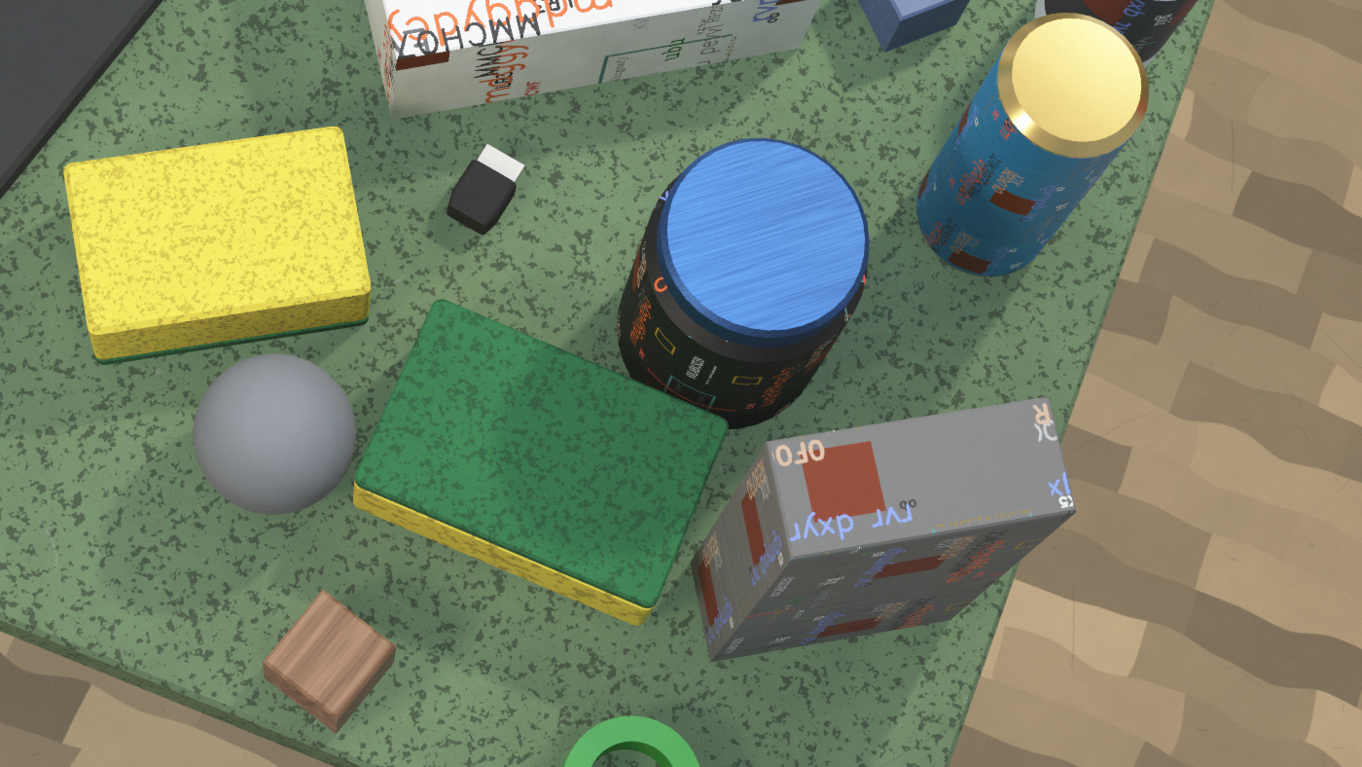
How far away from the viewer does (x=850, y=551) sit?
31.60 inches

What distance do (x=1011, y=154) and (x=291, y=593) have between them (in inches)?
11.73

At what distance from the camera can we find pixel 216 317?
932 millimetres

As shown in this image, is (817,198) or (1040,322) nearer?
(817,198)

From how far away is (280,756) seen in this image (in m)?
1.672

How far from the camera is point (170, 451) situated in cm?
95.3

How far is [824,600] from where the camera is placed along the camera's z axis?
877 mm

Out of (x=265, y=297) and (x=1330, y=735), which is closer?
(x=265, y=297)

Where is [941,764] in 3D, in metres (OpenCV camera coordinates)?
(0.094, 0.138, 0.959)

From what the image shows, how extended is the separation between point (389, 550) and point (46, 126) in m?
0.201

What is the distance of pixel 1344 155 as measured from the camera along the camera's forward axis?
1.893m

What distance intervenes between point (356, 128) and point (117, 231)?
109 millimetres

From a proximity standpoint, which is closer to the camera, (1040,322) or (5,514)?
(5,514)

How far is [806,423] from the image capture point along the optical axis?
0.989 m

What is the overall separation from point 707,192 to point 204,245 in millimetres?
184

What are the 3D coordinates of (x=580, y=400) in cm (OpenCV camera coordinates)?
(-3.6, 0.6, 94.0)

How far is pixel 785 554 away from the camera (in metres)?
0.804
